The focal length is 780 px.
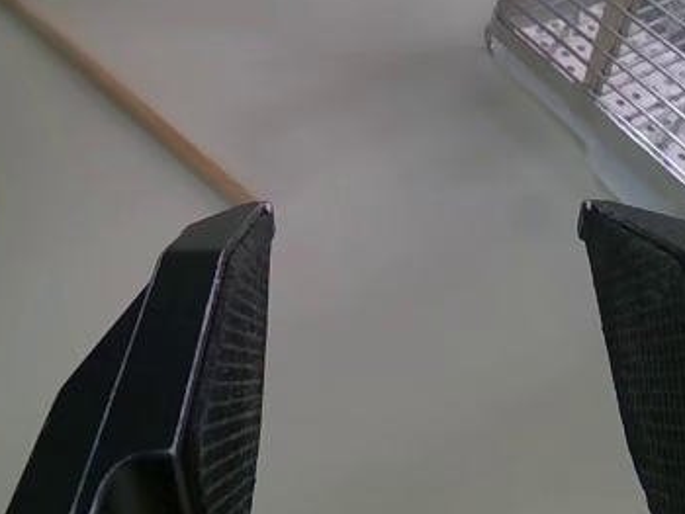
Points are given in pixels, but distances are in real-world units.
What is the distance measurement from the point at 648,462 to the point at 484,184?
8.96 inches

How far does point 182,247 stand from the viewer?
3.15 inches

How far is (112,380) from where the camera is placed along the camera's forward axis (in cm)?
6.6

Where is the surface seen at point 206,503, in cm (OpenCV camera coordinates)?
(-1.1, 2.0, 6.5)

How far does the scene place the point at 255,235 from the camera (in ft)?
0.295

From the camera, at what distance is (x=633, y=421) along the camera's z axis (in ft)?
0.290

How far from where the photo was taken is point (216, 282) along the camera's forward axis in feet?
0.243

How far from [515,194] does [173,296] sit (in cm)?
24.7

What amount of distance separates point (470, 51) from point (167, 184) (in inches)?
6.14

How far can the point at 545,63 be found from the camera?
1.107 feet

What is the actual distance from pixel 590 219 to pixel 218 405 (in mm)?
55

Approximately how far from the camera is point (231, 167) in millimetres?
296

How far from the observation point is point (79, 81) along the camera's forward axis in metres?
0.317

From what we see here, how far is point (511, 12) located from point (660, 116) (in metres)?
0.081

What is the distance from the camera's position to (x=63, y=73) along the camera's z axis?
1.050ft

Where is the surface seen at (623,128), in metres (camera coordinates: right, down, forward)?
(0.113, -0.052, 0.310)

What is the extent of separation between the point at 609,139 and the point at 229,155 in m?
0.152

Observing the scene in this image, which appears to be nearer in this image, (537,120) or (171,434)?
(171,434)

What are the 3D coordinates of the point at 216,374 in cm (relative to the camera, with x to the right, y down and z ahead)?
(-1.1, 1.0, 6.8)
